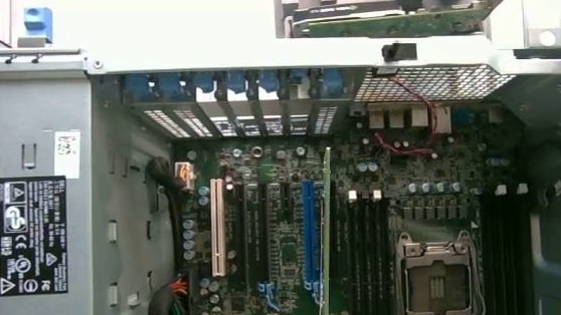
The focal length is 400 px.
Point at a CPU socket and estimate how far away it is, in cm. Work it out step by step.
Pixel: (437, 291)
Edges: (396, 289), (477, 285)
Span in the image = √((477 − 396)² + (289 − 285)²) = 81 px
True span ≈ 7.6 cm
Depth = focal length × true span ÷ span in the image = 400 × 7.6 ÷ 81 = 37.5 cm
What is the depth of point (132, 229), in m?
0.271
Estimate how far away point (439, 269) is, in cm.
36.1
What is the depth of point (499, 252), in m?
0.365
